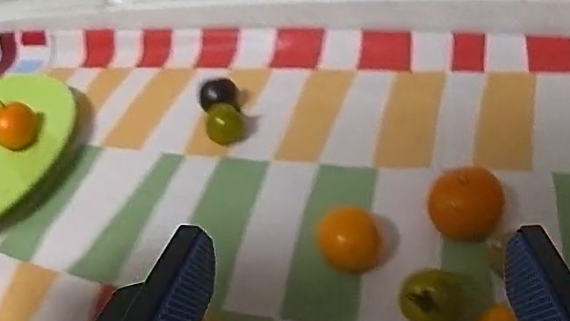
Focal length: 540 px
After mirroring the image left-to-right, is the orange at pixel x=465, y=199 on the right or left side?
Left
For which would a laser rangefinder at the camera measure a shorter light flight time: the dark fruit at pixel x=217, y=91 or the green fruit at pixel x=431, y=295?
The green fruit
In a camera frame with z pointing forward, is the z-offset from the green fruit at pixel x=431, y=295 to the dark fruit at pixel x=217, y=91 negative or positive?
Positive
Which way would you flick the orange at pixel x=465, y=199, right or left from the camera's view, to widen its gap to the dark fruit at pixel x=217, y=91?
Right
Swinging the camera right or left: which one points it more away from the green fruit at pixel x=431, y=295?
Left
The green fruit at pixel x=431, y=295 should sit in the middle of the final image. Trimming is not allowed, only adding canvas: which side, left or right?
Right
